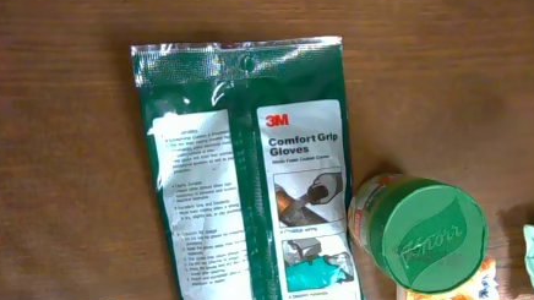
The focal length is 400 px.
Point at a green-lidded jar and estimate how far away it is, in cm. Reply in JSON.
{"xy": [418, 225], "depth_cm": 22.5}
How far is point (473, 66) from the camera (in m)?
0.310
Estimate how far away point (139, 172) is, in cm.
27.6
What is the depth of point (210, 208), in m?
0.272
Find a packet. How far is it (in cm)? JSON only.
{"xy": [244, 102], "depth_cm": 27.2}
